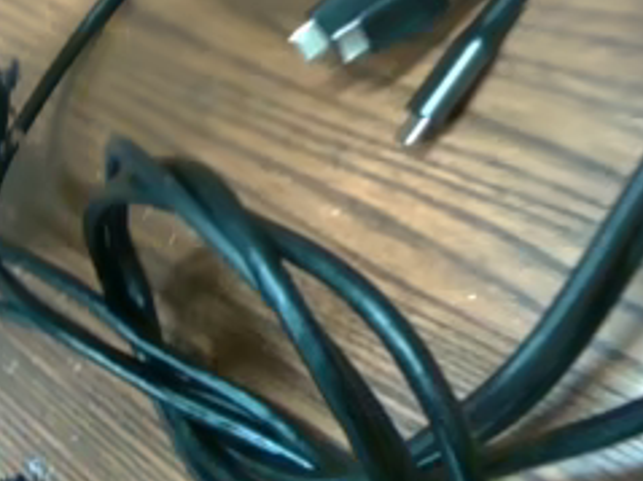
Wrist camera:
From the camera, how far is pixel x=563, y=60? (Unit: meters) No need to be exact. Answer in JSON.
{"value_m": 0.19}
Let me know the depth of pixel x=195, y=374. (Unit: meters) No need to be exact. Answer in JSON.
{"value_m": 0.20}
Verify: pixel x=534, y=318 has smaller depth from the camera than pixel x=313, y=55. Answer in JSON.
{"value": true}
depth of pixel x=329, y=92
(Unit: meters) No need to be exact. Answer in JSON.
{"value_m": 0.22}
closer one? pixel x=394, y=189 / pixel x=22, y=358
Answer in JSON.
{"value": "pixel x=394, y=189"}
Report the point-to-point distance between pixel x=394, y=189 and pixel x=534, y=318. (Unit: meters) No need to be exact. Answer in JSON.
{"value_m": 0.05}
